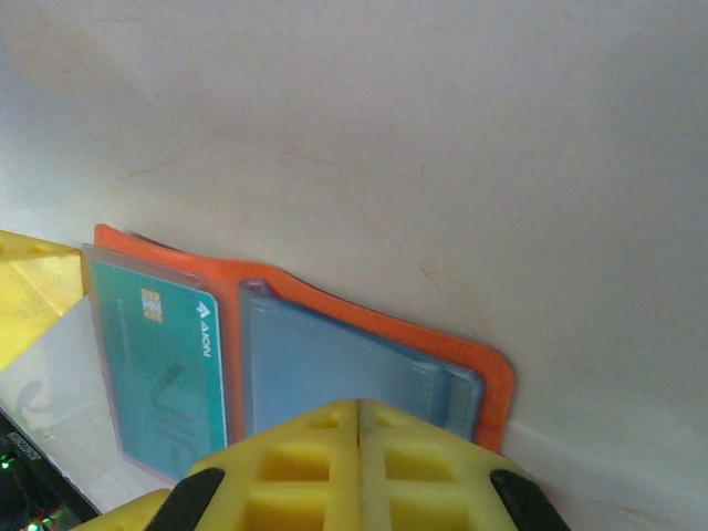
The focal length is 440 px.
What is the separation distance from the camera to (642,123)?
6.7 cm

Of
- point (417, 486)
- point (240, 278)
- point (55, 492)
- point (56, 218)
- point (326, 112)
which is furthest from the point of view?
point (55, 492)

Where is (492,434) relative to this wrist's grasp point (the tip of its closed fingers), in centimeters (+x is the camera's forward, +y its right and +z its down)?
(0.4, 3.1, 0.5)

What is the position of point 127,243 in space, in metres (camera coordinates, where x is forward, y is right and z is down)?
(0.157, -0.082, -0.008)

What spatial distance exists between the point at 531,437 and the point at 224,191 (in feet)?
0.33

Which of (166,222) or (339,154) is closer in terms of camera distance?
(339,154)

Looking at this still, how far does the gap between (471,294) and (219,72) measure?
8.5cm

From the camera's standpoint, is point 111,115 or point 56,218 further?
point 56,218

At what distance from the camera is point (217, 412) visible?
14.4cm

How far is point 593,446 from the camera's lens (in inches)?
3.42

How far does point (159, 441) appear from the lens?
17.0cm

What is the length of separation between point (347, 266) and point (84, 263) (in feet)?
0.35

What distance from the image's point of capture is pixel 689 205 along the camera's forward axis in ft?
0.22

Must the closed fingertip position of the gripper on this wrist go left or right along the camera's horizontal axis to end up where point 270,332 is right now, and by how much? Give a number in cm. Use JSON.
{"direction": "left", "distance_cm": 2.4}

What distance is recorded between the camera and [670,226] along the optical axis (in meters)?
0.07

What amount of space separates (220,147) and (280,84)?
1.12 inches

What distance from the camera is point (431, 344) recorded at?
0.10 m

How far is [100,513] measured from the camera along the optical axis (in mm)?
299

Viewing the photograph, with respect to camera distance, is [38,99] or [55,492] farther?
[55,492]

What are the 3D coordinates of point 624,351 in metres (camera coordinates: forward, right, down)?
(0.078, 0.050, 0.016)

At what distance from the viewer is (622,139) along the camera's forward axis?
0.227ft

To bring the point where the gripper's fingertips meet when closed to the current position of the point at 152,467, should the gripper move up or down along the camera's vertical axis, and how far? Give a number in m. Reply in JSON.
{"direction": "down", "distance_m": 0.051}

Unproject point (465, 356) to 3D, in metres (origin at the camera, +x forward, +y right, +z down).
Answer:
(0.096, 0.025, 0.020)

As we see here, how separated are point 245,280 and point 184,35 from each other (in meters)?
0.07

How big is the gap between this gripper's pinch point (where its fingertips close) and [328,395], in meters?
0.03

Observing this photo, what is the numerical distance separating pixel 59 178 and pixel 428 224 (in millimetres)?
169

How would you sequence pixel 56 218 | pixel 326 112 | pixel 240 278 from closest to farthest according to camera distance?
1. pixel 326 112
2. pixel 240 278
3. pixel 56 218
